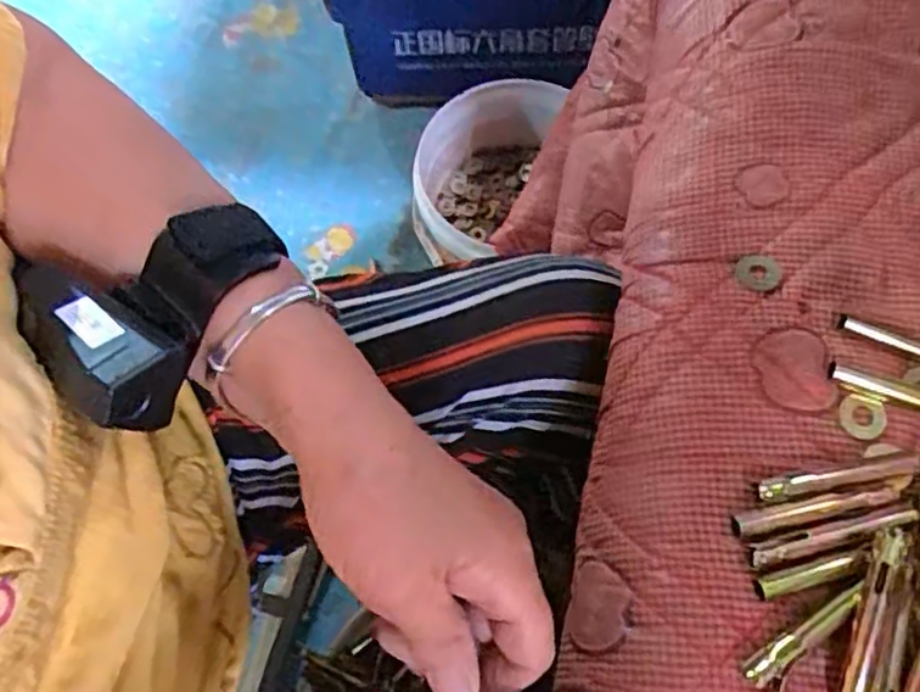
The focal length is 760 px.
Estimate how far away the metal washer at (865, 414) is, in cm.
31.5
